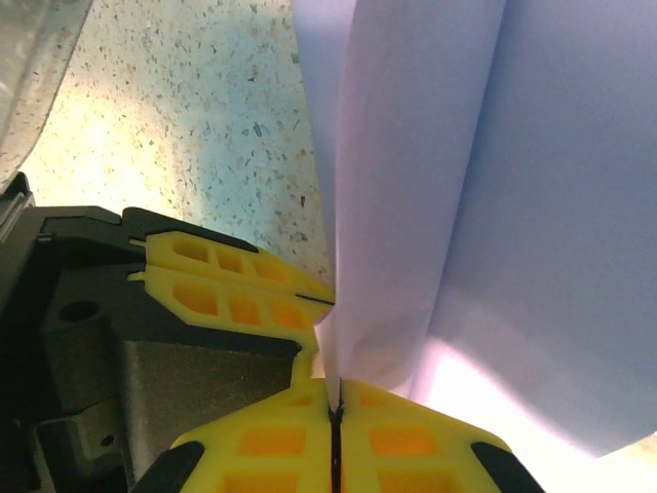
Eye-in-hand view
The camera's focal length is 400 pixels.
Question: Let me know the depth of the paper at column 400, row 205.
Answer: approximately 4.1 in

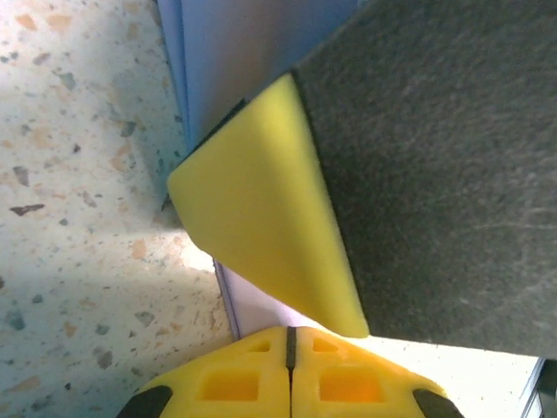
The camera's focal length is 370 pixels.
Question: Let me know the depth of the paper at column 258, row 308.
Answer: approximately 3.5 in

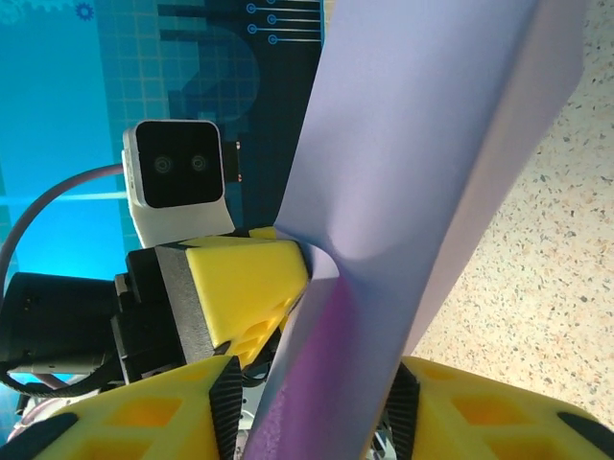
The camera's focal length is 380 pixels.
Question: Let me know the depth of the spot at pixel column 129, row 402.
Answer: approximately 2.7 in

